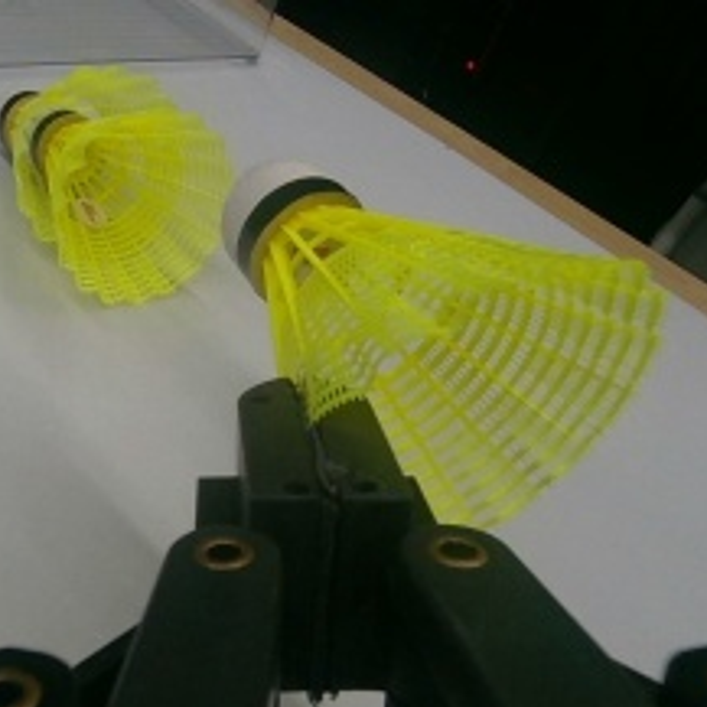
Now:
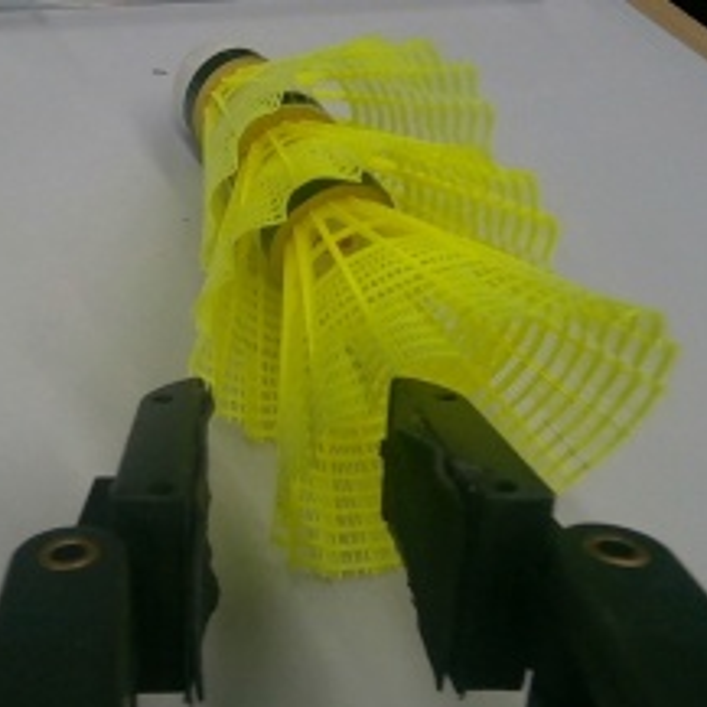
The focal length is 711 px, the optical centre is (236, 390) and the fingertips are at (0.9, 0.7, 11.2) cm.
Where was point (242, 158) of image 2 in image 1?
[35, 155]
